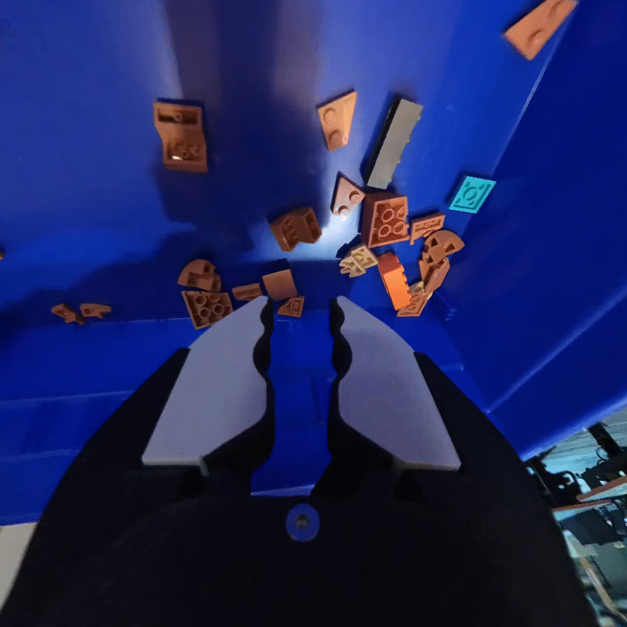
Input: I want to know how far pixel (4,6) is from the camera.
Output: 8.3 cm.
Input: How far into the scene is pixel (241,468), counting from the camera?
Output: 7.0 cm.
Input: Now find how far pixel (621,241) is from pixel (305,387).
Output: 13.7 cm.
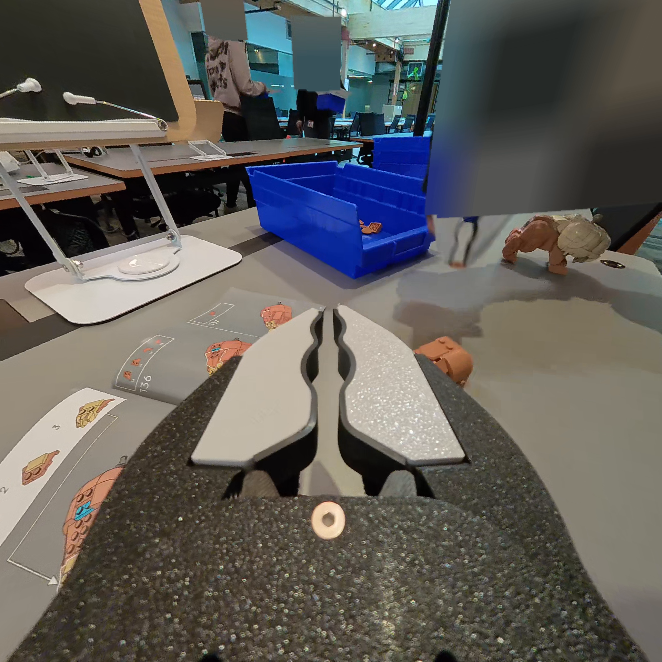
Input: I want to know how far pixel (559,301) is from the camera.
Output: 37.1 cm.
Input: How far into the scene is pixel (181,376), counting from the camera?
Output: 21.3 cm.
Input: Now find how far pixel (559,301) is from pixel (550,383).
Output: 17.8 cm.
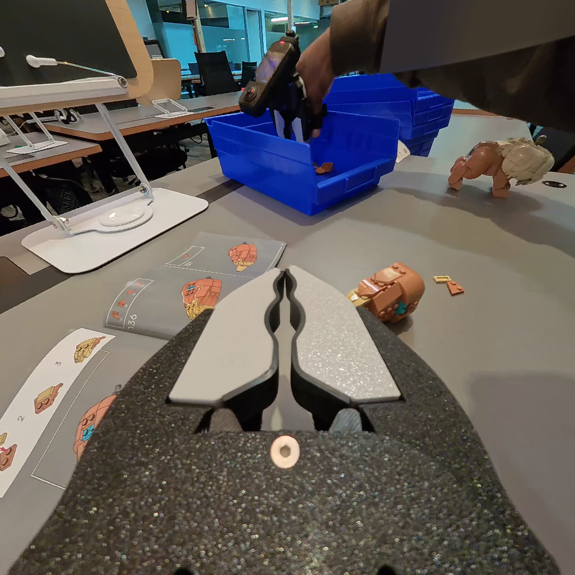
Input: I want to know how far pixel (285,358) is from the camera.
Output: 20.0 cm.
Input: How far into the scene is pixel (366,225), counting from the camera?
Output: 35.4 cm.
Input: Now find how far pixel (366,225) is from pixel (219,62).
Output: 325.6 cm.
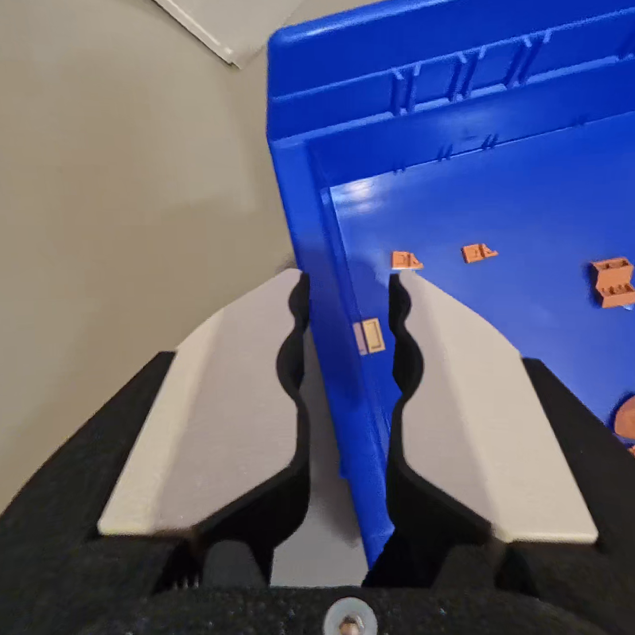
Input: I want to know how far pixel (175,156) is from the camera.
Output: 24.8 cm.
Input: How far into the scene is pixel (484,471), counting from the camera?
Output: 7.1 cm.
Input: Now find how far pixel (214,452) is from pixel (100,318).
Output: 19.8 cm.
